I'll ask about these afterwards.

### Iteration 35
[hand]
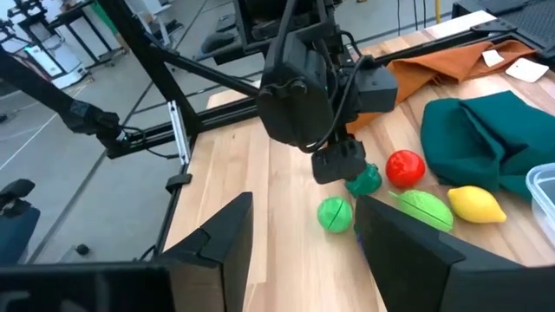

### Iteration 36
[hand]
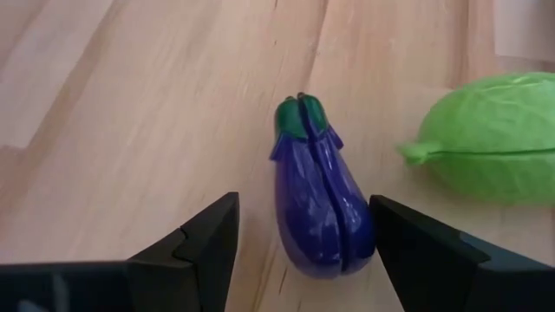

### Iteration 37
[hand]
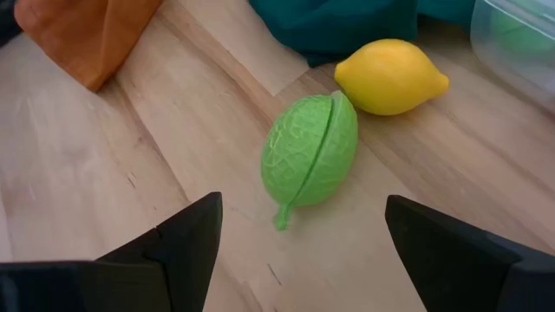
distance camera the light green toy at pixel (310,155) 14.1 cm
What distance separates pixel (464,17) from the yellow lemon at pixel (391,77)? 6.5 cm
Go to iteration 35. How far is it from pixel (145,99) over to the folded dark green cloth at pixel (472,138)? 352.5 cm
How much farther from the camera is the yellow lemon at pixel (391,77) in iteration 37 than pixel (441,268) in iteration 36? 8.5 cm
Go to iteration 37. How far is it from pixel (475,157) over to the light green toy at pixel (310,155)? 10.3 cm
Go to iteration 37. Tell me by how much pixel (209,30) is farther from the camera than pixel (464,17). 8.8 cm
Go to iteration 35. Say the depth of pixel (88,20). 455.4 cm
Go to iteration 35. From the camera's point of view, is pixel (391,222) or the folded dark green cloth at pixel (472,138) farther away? the folded dark green cloth at pixel (472,138)
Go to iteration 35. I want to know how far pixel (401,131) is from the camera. 50.6 cm
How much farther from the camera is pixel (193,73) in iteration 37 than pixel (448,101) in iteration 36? 13.7 cm
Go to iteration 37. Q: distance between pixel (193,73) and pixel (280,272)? 17.4 cm
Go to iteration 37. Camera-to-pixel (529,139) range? 16.1 cm
